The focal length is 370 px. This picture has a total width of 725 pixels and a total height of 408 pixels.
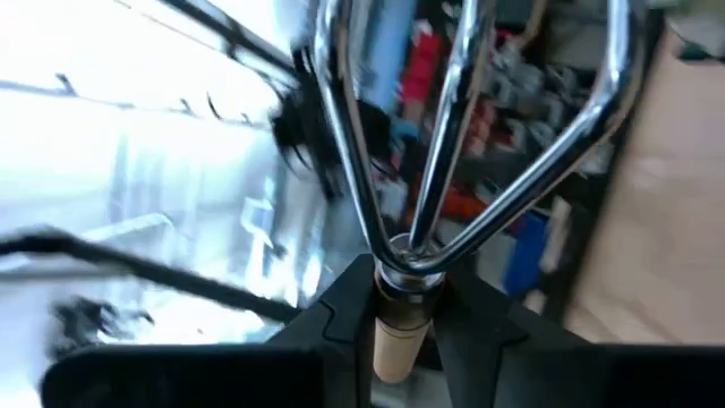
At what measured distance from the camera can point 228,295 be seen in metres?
0.729

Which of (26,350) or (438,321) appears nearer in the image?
(438,321)

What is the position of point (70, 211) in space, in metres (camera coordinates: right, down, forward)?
(-1.825, 0.031, 2.246)

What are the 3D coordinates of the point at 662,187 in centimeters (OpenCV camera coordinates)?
(38.3, -2.4, 46.4)

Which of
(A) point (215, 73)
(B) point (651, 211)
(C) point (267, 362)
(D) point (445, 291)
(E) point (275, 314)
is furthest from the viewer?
(A) point (215, 73)

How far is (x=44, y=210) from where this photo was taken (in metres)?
2.100

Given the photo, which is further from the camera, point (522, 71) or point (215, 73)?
point (215, 73)

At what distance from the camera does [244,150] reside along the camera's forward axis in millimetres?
3702

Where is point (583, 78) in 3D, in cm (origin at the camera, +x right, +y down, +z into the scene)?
(122.9, -71.3, 202.1)

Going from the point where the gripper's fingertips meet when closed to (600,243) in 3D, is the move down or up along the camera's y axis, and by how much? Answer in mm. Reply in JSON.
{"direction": "down", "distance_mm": 41}

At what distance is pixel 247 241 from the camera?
13.086 ft

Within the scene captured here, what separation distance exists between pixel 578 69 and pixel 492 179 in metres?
1.826

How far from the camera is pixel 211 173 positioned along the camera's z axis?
3.344 metres

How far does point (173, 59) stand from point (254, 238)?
1.935 metres

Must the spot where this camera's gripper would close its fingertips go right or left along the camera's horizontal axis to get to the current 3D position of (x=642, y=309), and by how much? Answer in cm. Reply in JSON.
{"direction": "right", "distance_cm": 33.3}

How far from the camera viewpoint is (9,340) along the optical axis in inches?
80.20

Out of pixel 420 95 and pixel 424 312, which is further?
pixel 420 95

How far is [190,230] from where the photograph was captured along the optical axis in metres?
3.315

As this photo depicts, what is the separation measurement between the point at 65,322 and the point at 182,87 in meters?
1.796

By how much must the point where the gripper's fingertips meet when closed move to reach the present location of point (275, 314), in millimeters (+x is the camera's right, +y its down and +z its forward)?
(-181, 190, 595)

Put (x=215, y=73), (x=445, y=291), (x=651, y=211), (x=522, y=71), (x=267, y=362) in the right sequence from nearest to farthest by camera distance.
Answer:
1. (x=267, y=362)
2. (x=445, y=291)
3. (x=651, y=211)
4. (x=522, y=71)
5. (x=215, y=73)

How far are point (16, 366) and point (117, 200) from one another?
1.110 m

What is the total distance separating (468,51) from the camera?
0.063 metres

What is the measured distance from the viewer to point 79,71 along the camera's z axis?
2059mm

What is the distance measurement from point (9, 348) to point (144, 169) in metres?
1.306

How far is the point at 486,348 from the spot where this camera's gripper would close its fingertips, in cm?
4.7

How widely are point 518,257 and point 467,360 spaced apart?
258.9 centimetres
